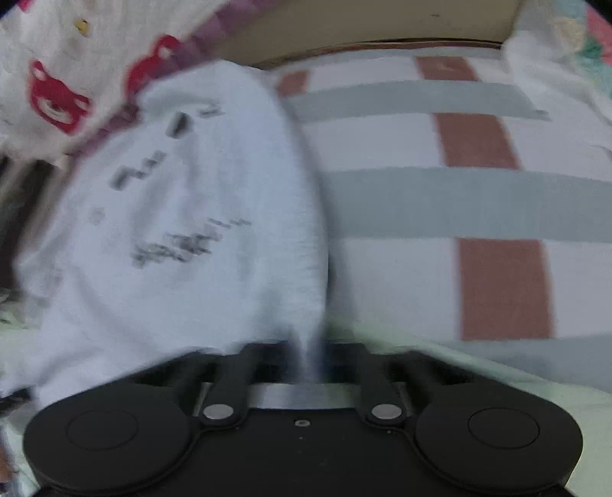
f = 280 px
- measured depth of the spot at pixel column 369, row 397: 64 millimetres
- the sheet at column 478, row 199 camera range: 165 millimetres
- the spot at pixel column 402, row 229 distance to camera: 176 millimetres
- the spot at pixel column 497, row 99 to the sheet at column 478, row 199 straight line: 146 millimetres
- nearer to lens (the spot at pixel column 349, row 147 / the spot at pixel column 418, row 275): the spot at pixel column 418, row 275
